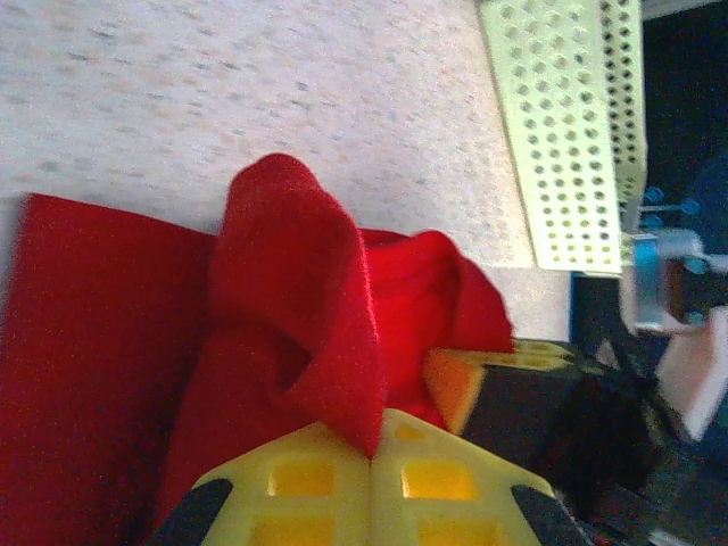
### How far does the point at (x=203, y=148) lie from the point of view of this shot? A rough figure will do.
16 centimetres.

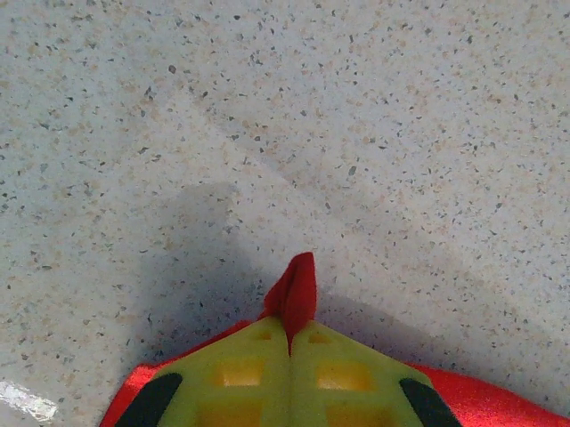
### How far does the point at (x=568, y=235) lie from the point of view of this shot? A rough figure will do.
21 centimetres.

